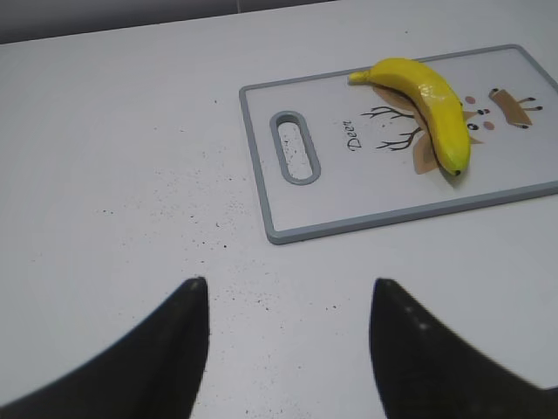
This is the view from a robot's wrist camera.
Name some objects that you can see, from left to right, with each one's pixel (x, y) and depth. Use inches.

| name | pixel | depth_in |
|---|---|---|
| white cutting board | [377, 166] | 16.8 |
| yellow banana | [440, 107] | 16.8 |

